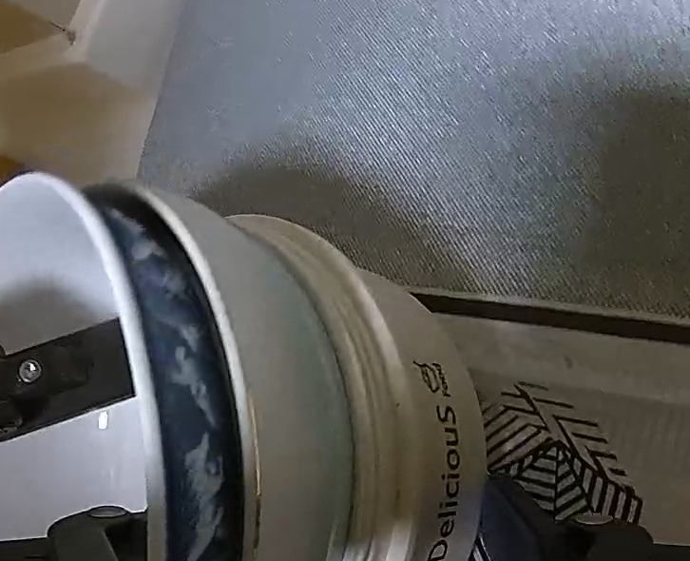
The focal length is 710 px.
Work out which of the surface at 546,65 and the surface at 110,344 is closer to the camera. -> The surface at 110,344.
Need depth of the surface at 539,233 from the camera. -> 200 millimetres.
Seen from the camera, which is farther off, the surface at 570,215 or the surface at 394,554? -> The surface at 570,215.
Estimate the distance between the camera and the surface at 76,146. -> 378 millimetres.
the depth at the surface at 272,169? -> 273 millimetres.
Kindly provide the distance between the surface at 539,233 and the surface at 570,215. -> 11 millimetres.
